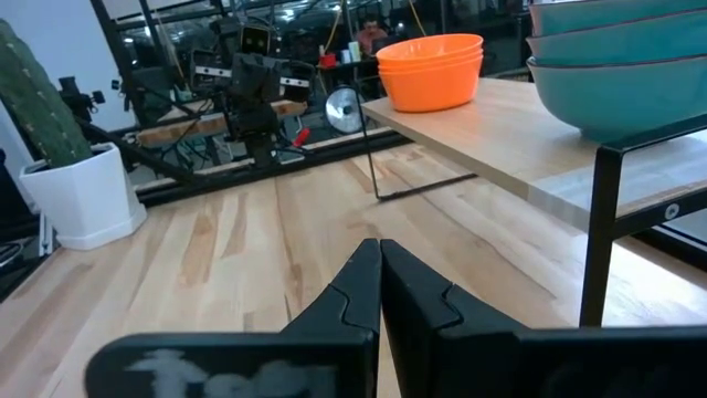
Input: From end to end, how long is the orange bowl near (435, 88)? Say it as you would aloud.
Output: Ten centimetres
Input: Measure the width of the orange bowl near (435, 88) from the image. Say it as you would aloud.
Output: Five centimetres
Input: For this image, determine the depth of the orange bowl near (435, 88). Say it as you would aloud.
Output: Thirty-eight centimetres
